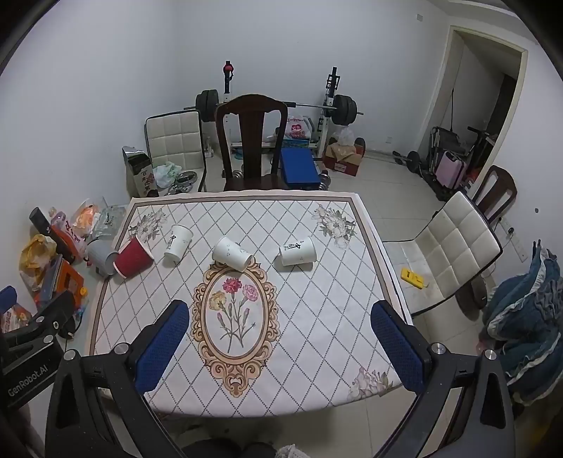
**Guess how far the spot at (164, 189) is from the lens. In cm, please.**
Its depth is about 118.6 cm.

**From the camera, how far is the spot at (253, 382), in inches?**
15.4 in or so.

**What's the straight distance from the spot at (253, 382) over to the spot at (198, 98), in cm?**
Roughly 200.8 cm in a straight line.

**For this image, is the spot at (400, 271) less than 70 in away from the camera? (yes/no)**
Yes.

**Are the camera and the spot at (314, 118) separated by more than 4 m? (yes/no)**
No.

